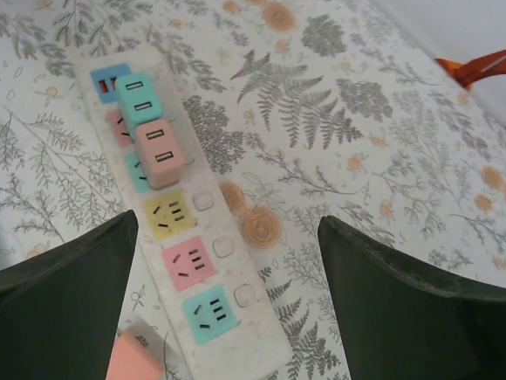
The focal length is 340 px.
left shift needed to align gripper with the plug @ <158, 150>? Reply YES or NO.
YES

how far r the fingers from the white power strip @ <230, 335>
Approx. 15.2 cm

In the direction the gripper is pointing, how far off is the plug @ <158, 150>?
Approx. 9.1 cm

